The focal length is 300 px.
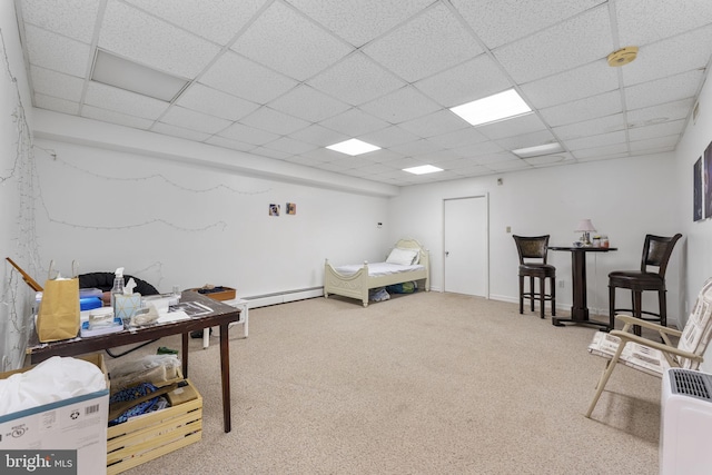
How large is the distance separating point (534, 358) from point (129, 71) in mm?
4343

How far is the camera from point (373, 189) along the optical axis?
6574 millimetres

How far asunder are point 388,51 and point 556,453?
2646 millimetres

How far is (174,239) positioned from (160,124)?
150cm

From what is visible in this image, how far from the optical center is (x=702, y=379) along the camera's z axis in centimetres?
123

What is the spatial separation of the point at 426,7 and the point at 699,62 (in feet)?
6.74

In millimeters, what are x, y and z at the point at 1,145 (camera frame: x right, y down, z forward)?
(-1891, -493, 1604)

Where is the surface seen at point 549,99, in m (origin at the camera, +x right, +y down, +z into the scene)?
(1.73, -1.24, 2.69)

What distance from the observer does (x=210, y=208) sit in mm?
4410

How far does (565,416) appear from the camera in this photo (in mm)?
2002

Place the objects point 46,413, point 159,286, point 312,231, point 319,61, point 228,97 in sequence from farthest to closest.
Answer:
point 312,231
point 159,286
point 228,97
point 319,61
point 46,413

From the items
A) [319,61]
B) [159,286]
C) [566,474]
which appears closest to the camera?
[566,474]

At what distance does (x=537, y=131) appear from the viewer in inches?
137

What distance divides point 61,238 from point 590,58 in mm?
5154

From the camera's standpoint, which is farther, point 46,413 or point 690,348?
point 690,348

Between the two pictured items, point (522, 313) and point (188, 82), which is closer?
point (188, 82)

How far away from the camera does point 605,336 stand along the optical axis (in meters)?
2.36

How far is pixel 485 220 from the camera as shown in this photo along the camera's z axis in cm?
580

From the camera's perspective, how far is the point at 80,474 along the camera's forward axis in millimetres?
1125

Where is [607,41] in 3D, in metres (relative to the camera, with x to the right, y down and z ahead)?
(1.60, -1.24, 1.91)

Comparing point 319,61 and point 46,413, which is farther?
point 319,61

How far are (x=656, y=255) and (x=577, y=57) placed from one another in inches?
119

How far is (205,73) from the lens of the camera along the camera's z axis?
7.74 ft
